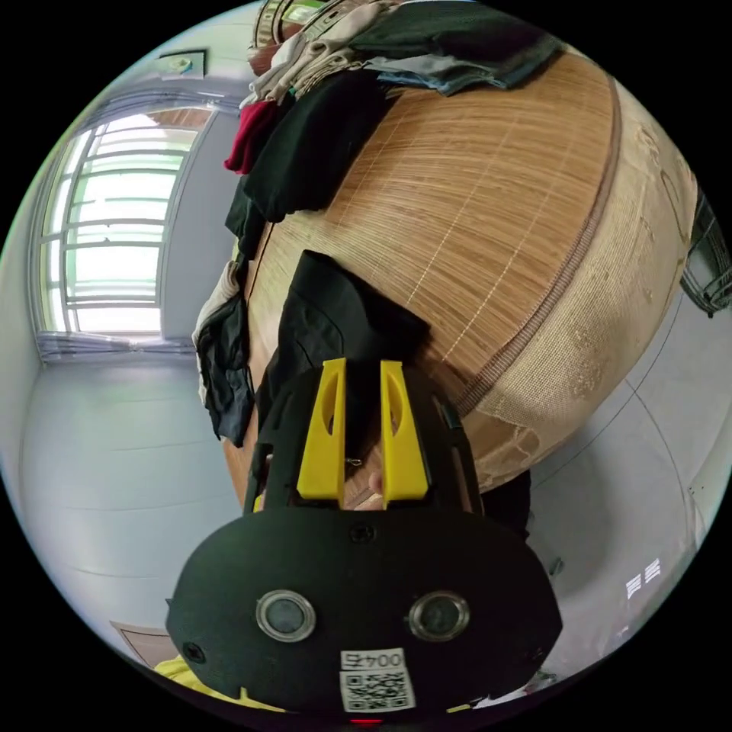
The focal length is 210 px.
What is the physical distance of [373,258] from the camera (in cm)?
24.5

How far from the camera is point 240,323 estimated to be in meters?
0.667

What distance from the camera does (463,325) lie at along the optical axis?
169 mm

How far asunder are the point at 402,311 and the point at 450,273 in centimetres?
6.1

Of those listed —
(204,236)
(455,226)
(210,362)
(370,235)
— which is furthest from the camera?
(204,236)

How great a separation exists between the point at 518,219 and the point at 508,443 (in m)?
0.183

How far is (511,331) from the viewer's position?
0.458 feet

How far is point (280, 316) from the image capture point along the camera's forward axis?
18.21 inches

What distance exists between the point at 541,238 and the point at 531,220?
0.018 meters

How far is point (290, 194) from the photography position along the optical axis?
28.8 centimetres

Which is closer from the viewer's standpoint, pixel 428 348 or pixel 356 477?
pixel 428 348

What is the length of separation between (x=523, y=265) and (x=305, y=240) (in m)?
0.404

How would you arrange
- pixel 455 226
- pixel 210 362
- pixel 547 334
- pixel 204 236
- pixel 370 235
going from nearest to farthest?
pixel 547 334 → pixel 455 226 → pixel 370 235 → pixel 210 362 → pixel 204 236

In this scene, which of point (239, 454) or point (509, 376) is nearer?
point (509, 376)

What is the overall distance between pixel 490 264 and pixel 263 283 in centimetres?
62.2

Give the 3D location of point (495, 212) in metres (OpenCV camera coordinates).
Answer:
(0.109, -0.139, 0.134)

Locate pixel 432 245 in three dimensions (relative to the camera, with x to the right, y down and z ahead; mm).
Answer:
(63, -127, 185)

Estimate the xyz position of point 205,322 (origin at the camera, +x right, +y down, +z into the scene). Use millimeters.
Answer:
(-693, -217, 736)

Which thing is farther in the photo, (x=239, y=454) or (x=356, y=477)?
(x=239, y=454)

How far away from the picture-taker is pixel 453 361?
0.178m

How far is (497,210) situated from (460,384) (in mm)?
158

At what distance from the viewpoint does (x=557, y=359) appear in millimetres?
117

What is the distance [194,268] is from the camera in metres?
1.433
